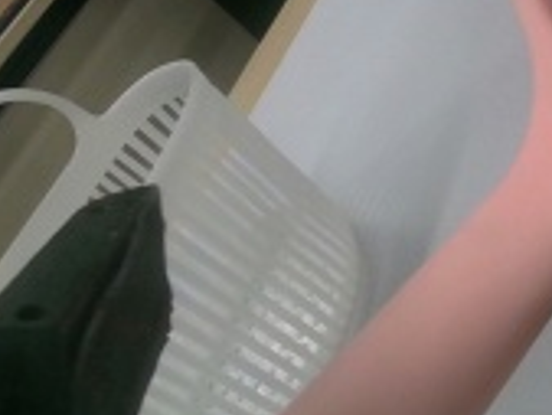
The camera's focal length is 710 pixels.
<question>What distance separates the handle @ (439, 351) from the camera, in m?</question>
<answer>Approximately 0.087 m.</answer>
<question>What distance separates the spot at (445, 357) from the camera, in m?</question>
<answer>Approximately 0.087 m.</answer>
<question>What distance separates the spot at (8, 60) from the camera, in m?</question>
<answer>Approximately 1.339 m.</answer>
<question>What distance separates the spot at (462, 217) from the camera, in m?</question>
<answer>Approximately 0.247 m.</answer>
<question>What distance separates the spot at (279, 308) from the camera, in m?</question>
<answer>Approximately 0.234 m.</answer>
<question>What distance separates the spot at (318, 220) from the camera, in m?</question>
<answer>Approximately 0.256 m.</answer>
